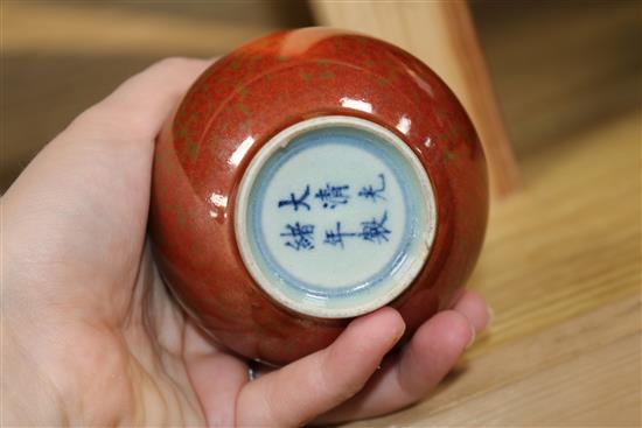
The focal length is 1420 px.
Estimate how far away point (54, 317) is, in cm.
36.1
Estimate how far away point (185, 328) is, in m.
0.416
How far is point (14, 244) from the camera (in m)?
0.360
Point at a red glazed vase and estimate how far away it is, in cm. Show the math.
Pixel: (314, 191)
Edge pixels: (158, 264), (468, 121)
Size in the image = √((468 - 158)² + (264 - 121)²) = 341 px
True size ≈ 8.5 cm
Depth = focal length × true size / size in the image = 1420 × 8.5 / 341 = 35.4 cm
